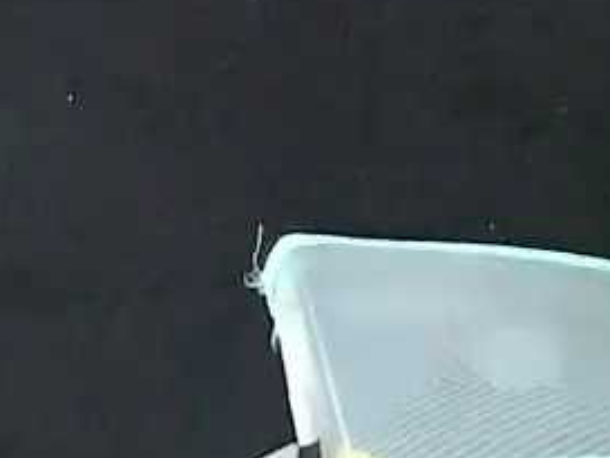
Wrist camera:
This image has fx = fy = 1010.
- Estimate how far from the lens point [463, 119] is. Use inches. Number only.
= 13.3
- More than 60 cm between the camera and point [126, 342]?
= No
